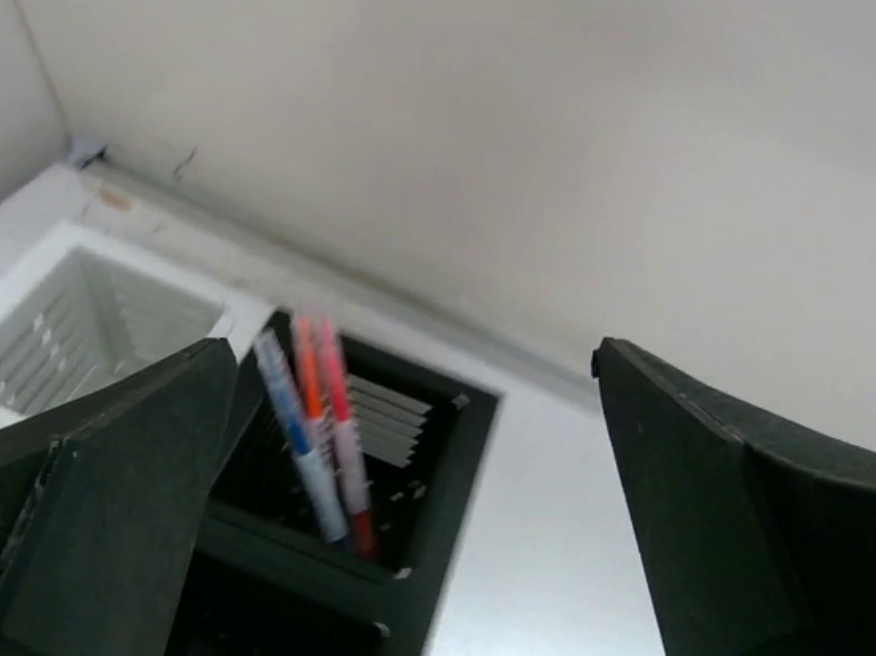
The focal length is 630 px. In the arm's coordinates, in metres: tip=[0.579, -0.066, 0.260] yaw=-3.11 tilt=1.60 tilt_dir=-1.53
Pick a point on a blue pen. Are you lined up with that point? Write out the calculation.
Blue pen: pixel (319, 484)
Where the gripper would land if lowered straight down: (331, 599)
Offset right in the picture ≈ -0.015 m
Offset up in the picture ≈ 0.019 m
Picture right, in the arm's axes = (cos(yaw), sin(yaw)) = (cos(-3.11), sin(-3.11)) = (-1.000, -0.032)
Picture up, in the arm's axes = (-sin(yaw), cos(yaw)) = (0.032, -1.000)
Move = offset right · picture right + offset up · picture up = -0.015 · (-1.000, -0.032) + 0.019 · (0.032, -1.000) = (0.016, -0.019) m
Goal = tip + move = (0.579, -0.066) + (0.016, -0.019) = (0.595, -0.085) m
Distance to move = √(0.016² + (-0.019)²) = 0.025 m
Lined up (within 0.02 m)? 0.025 ≥ 0.02, so no
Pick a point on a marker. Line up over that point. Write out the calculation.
Marker: pixel (344, 429)
Where the gripper would land if lowered straight down: (331, 599)
Offset right in the picture ≈ -0.009 m (as if seen from straight overhead; perspective puts the point's pixel right of the landing spot)
Offset up in the picture ≈ 0.040 m
Picture right, in the arm's axes = (cos(yaw), sin(yaw)) = (cos(-3.11), sin(-3.11)) = (-1.000, -0.032)
Picture up, in the arm's axes = (-sin(yaw), cos(yaw)) = (0.032, -1.000)
Move = offset right · picture right + offset up · picture up = -0.009 · (-1.000, -0.032) + 0.040 · (0.032, -1.000) = (0.010, -0.040) m
Goal = tip + move = (0.579, -0.066) + (0.010, -0.040) = (0.589, -0.106) m
Distance to move = √(0.010² + (-0.040)²) = 0.041 m
Already lined up (within 0.02 m)? 0.041 ≥ 0.02, so no
